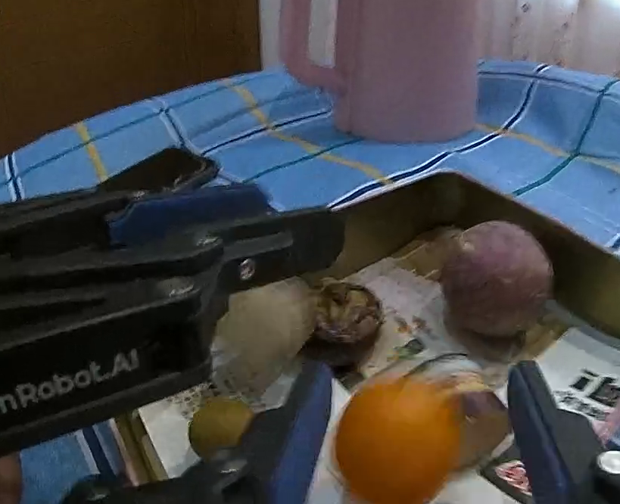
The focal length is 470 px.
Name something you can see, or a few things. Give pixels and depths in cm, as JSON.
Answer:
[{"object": "small yellow-green fruit", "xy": [219, 423], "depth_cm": 15.0}, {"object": "orange", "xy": [400, 442], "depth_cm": 11.6}, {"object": "round purple fruit", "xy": [497, 279], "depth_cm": 17.4}, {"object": "metal tray", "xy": [569, 249], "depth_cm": 18.7}, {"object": "pale brown cut fruit", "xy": [268, 328], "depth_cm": 17.1}, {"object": "brown husked fruit", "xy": [347, 309], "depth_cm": 18.9}]

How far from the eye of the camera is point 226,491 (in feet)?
0.243

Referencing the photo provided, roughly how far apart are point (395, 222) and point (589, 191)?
17.2 centimetres

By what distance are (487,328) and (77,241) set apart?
162 millimetres

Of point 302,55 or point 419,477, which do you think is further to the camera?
point 302,55

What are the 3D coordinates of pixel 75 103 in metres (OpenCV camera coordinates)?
(-0.554, -0.327, 0.931)

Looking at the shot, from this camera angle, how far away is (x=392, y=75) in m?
0.363

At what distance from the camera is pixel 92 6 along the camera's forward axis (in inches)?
32.79

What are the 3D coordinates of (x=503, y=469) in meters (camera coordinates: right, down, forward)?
(0.066, 0.079, 0.143)

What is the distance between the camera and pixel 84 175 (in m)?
0.359

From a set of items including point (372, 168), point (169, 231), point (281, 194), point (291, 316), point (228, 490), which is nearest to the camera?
point (228, 490)

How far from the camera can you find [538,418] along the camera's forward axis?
8.5cm

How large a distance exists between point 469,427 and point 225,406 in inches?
3.27

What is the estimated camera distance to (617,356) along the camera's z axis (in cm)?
17.0

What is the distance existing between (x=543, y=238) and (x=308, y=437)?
0.513 feet

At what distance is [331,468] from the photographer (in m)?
0.156

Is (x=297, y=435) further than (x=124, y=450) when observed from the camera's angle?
No

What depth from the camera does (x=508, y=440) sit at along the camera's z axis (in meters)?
0.151
